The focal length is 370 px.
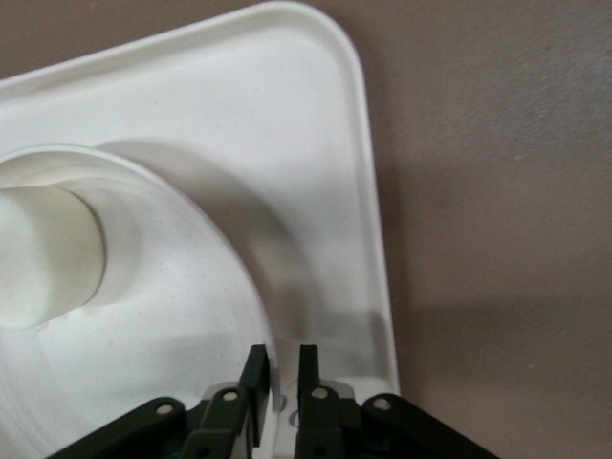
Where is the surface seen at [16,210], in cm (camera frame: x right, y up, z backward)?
(-11.1, 0.8, -14.0)

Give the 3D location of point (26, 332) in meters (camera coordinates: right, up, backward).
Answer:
(-0.145, -0.052, -0.189)

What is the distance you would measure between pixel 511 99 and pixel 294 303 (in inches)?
4.55

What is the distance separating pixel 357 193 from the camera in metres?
0.148

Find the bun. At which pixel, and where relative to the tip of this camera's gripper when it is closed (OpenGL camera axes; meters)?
(43, 258), offset (-0.093, 0.049, 0.021)

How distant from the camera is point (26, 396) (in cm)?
19.3

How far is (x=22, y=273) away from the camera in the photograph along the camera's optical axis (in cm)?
14.2

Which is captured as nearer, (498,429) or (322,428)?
(322,428)

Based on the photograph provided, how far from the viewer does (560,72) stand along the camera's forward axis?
0.124 m

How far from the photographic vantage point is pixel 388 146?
0.472ft

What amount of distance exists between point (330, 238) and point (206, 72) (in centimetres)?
8.7

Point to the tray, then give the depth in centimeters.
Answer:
[287,143], 15.1 centimeters

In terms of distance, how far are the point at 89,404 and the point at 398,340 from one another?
15.9 cm

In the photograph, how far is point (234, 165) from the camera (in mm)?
159

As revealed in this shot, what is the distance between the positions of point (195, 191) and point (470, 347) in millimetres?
135

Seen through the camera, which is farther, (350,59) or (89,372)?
(89,372)

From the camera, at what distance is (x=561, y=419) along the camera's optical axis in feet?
0.476

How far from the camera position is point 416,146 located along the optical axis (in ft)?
0.463

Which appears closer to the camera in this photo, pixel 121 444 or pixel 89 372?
pixel 121 444

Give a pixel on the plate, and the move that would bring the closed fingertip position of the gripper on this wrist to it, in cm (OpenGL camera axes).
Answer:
[172,325], offset (-5.1, 1.7, -0.5)
